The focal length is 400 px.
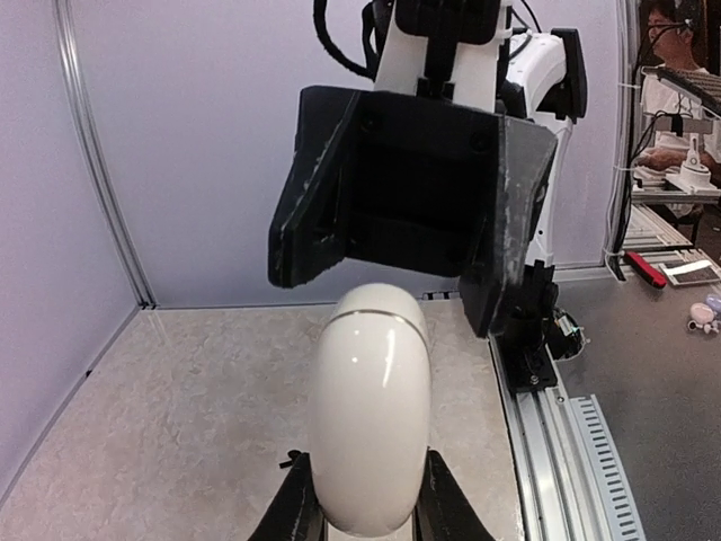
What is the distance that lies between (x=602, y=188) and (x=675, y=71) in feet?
0.873

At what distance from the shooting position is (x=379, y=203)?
0.489 ft

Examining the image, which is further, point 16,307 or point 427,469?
point 16,307

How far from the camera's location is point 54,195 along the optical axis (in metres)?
0.586

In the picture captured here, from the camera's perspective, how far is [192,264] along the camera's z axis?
2.632ft

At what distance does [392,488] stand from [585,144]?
2.363ft

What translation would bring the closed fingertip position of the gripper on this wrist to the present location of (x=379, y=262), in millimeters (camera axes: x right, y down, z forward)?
(6, -54, 61)

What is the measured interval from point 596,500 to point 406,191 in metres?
0.406

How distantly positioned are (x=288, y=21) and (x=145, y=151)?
373mm

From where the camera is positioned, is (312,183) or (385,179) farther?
(385,179)

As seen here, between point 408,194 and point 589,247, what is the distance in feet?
2.325

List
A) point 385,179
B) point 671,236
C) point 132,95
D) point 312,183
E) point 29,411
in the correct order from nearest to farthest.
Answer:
point 312,183
point 385,179
point 29,411
point 132,95
point 671,236

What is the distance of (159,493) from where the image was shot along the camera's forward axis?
1.317 feet

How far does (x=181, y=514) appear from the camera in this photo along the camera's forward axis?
37.5 centimetres

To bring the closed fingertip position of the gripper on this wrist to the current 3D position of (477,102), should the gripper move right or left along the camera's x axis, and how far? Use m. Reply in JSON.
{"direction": "right", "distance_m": 0.047}

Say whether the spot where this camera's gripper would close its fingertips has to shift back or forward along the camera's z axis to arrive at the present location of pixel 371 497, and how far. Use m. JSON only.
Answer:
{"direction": "back", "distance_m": 0.033}

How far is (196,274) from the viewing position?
0.816 metres

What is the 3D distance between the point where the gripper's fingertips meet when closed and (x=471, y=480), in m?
0.365

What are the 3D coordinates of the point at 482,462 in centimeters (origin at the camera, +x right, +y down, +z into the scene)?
(13.9, 21.9, 40.6)

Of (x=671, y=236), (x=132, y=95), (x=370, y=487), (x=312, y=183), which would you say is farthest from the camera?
(x=671, y=236)

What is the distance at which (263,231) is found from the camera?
75.0 cm

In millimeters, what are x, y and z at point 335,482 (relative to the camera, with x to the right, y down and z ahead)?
(-5, 37, 62)

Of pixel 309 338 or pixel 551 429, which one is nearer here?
pixel 551 429

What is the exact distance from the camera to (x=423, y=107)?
5.12 inches

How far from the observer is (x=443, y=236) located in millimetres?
147

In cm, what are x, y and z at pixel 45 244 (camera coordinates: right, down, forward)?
(-57.4, -4.9, 56.3)

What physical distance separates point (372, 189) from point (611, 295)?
65.8 cm
